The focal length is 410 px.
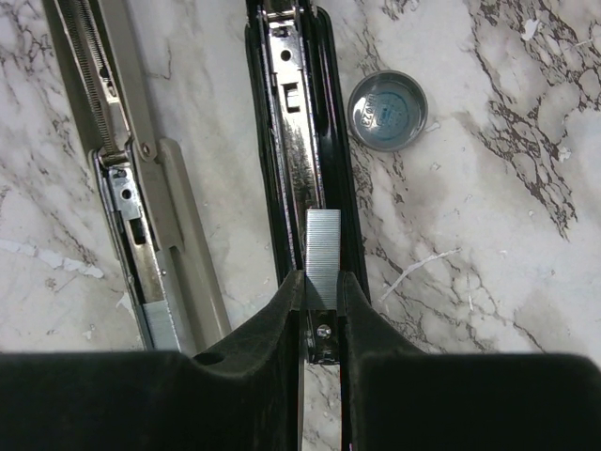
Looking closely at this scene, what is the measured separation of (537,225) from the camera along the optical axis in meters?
0.175

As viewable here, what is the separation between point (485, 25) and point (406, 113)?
54 mm

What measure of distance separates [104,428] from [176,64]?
0.183 m

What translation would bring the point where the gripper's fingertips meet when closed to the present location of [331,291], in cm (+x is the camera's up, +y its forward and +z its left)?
(-0.5, 0.1, -0.2)

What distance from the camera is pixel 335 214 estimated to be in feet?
0.494

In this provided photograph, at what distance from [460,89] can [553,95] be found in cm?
4.0

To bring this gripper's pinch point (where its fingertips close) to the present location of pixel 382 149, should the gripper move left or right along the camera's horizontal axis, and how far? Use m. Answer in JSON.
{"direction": "right", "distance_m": 0.024}

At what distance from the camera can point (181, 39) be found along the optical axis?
186 mm

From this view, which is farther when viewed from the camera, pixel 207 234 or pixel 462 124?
pixel 207 234

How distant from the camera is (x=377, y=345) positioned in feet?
0.259

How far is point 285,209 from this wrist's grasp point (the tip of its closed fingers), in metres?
0.032

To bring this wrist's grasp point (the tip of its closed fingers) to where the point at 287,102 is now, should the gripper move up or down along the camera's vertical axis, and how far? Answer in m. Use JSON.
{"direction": "up", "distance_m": 0.066}

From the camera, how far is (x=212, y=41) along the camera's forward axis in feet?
0.603

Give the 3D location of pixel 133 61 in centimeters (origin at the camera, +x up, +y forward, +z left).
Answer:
(6.9, 17.8, 6.9)

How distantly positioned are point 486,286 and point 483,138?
6.8 cm

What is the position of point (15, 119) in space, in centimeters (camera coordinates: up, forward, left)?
(4.9, 20.2, 13.2)

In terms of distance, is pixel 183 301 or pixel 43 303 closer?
pixel 183 301

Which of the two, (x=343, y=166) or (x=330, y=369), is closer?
(x=343, y=166)

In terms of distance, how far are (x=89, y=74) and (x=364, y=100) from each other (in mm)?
108

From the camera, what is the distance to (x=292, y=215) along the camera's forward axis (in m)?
0.165

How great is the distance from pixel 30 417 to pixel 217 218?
0.540 feet

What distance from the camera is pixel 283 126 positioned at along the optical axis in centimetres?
15.6

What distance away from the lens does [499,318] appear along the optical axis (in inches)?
7.22

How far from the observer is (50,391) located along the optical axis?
0.034m

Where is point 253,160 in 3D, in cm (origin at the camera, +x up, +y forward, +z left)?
(3.0, 18.9, 2.1)
